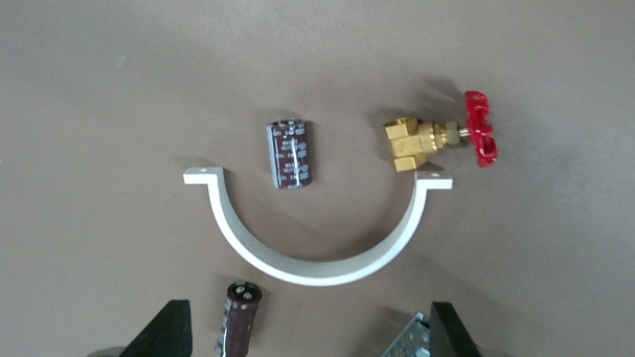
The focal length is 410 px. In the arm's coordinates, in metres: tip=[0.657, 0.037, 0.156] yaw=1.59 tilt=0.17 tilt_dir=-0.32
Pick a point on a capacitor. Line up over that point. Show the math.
Capacitor: at (291, 152)
Spot straight below the gripper: (335, 196)
Offset right in the image ≈ -0.028 m
Offset up in the image ≈ 0.043 m
Image right, in the arm's axes = (cos(yaw), sin(yaw)) = (cos(1.59), sin(1.59)) = (-0.019, 1.000)
Image up, in the arm's axes = (-sin(yaw), cos(yaw)) = (-1.000, -0.019)
Move = offset right × image right + offset up × image up = -0.028 × (-0.019, 1.000) + 0.043 × (-1.000, -0.019) = (-0.042, -0.029) m
Goal = tip + move = (0.657, 0.037) + (-0.042, -0.029) = (0.615, 0.008) m
Distance to move = √((-0.042)² + (-0.029)²) = 0.051 m
Lined up before moving (within 0.02 m)? 0.051 ≥ 0.02, so no
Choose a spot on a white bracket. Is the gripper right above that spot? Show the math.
White bracket: at (317, 264)
Spot straight below the gripper: (335, 196)
Offset right in the image ≈ -0.015 m
Offset up in the image ≈ -0.060 m
Image right, in the arm's axes = (cos(yaw), sin(yaw)) = (cos(1.59), sin(1.59)) = (-0.019, 1.000)
Image up, in the arm's axes = (-sin(yaw), cos(yaw)) = (-1.000, -0.019)
Move = offset right × image right + offset up × image up = -0.015 × (-0.019, 1.000) + (-0.060) × (-1.000, -0.019) = (0.060, -0.014) m
Goal = tip + move = (0.657, 0.037) + (0.060, -0.014) = (0.717, 0.023) m
Distance to move = √(0.060² + (-0.014)²) = 0.062 m
Lined up (within 0.02 m)? 0.062 ≥ 0.02, so no
